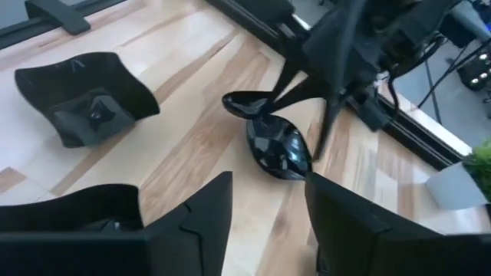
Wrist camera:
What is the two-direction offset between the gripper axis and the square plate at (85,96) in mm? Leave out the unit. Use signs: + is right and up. [-169, +9]
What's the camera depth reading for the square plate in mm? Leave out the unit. 245
